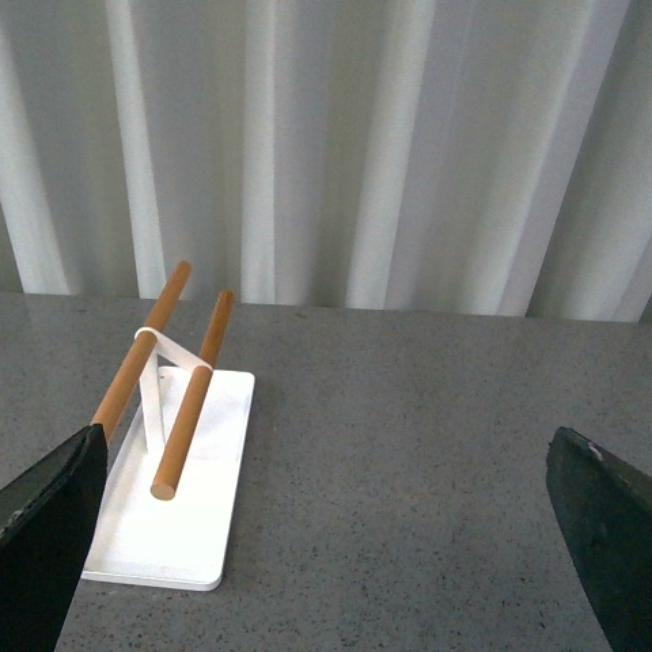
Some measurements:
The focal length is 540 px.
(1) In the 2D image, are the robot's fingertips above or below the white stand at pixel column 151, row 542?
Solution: above
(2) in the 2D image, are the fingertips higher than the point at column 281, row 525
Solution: yes
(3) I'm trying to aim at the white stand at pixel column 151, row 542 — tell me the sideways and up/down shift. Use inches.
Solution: 3.8 left; 10.4 down
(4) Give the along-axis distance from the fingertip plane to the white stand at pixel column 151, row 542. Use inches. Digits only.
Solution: 7.5
